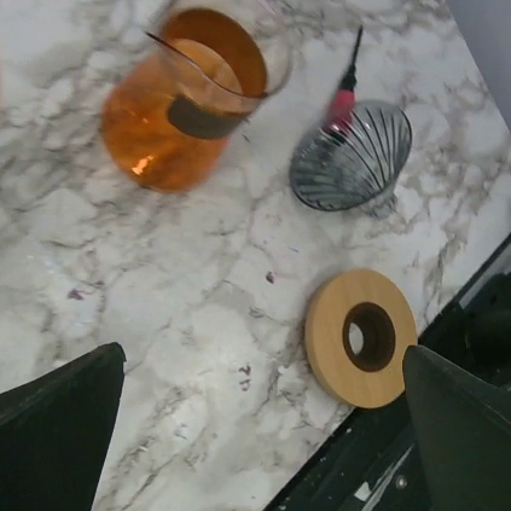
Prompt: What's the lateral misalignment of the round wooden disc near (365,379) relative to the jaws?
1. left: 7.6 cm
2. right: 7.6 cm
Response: 2

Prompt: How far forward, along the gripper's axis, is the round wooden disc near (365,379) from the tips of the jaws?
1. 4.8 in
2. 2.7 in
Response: 1

